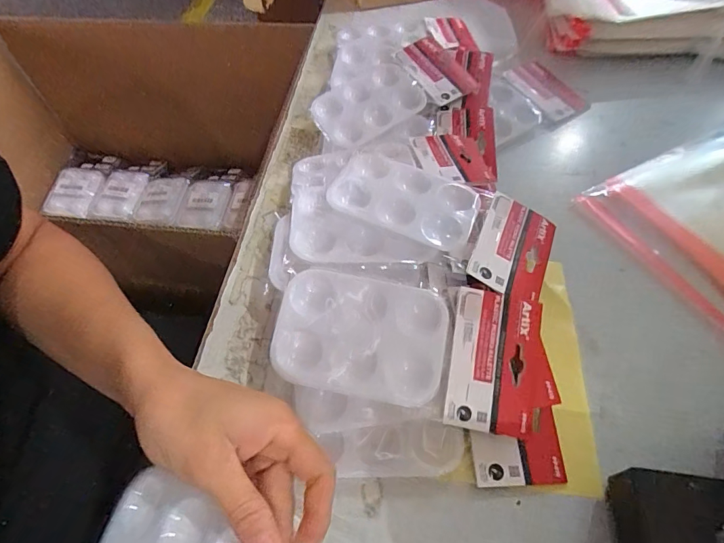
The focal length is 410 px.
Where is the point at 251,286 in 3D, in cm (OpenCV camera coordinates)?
(-10.6, 1.4, 39.7)

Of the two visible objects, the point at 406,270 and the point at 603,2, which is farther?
the point at 603,2

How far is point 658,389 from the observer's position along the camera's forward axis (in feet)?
1.05

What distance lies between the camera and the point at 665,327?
34.4 centimetres

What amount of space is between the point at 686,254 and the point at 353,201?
313 mm

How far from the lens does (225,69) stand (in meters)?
0.88

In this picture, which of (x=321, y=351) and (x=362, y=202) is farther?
(x=362, y=202)

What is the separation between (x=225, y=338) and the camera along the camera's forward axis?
1.202 ft

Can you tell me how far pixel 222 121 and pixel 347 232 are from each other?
74.2 centimetres

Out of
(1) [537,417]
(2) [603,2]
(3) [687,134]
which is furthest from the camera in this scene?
(2) [603,2]

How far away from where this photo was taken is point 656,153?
0.47 meters

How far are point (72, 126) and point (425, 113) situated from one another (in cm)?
82.7

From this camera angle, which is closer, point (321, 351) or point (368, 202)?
point (321, 351)

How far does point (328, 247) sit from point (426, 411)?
0.480 ft

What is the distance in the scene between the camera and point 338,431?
299 mm

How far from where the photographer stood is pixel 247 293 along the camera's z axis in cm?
39.3

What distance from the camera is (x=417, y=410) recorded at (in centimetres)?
29.2

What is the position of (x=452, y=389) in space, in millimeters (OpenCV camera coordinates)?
(65, 84, 296)

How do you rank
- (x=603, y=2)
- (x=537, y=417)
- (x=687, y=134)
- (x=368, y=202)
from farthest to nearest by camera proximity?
(x=603, y=2)
(x=687, y=134)
(x=368, y=202)
(x=537, y=417)

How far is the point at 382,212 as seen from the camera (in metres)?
0.34

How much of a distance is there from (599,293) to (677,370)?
0.268 ft

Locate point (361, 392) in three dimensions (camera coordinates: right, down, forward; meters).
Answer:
(0.000, 0.086, 0.295)

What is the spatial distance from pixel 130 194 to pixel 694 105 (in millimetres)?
964
